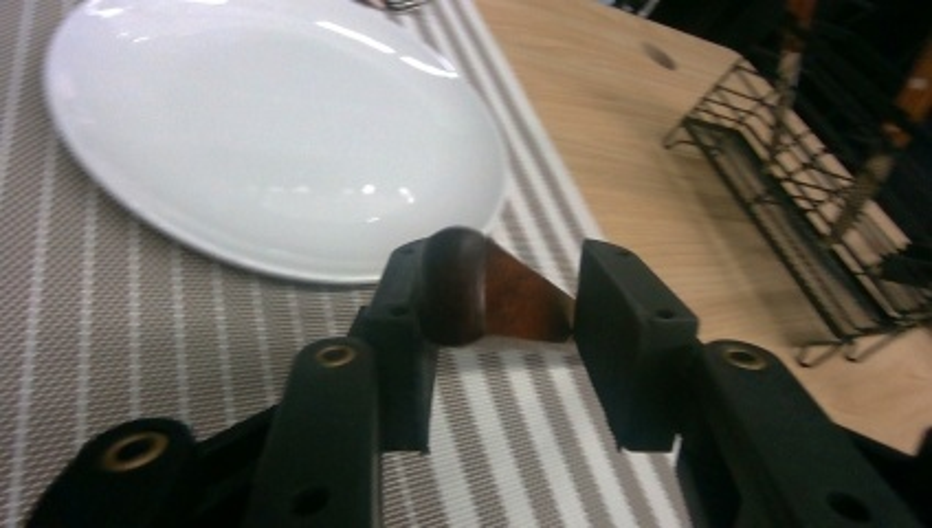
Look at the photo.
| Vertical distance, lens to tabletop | 17 centimetres |
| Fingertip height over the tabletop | 9 centimetres |
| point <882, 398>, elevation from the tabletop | 0 centimetres |
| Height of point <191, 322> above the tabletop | 0 centimetres |
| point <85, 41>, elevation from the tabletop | 2 centimetres |
